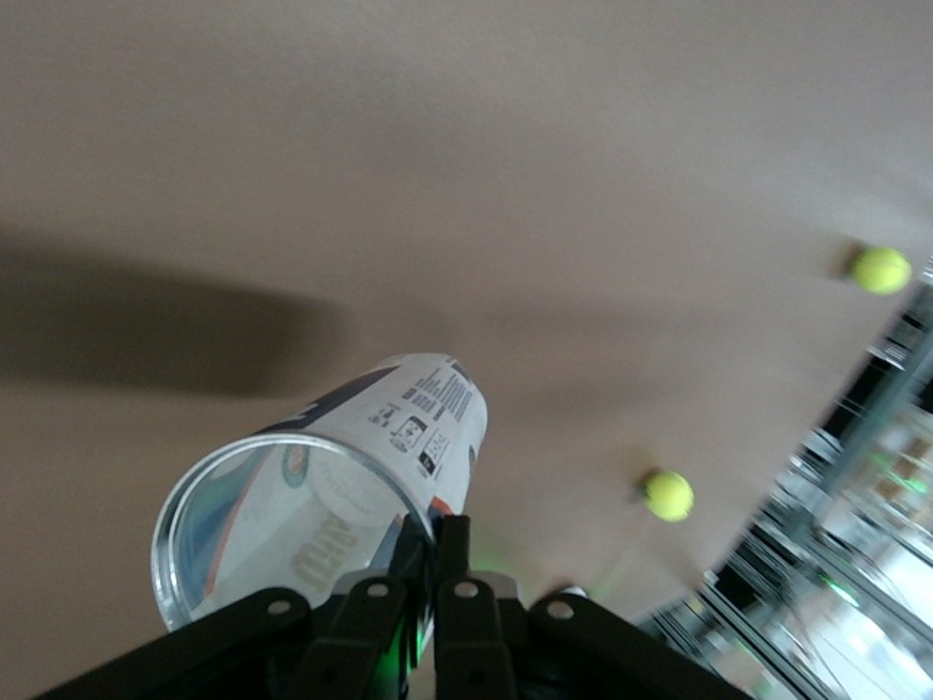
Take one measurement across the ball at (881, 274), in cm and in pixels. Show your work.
True span ≈ 6.6 cm
Opposite edges: (881, 248), (881, 293)
Span in pixels = 293 - 248 = 45 px
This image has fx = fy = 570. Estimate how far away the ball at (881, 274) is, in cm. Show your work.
Distance = focal length * true span / span in pixels = 570 * 6.6 / 45 = 83.6 cm
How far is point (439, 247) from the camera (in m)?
0.40
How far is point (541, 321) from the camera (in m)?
0.51
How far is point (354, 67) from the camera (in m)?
0.30
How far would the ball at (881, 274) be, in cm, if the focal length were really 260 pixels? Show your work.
Distance = focal length * true span / span in pixels = 260 * 6.6 / 45 = 38.1 cm
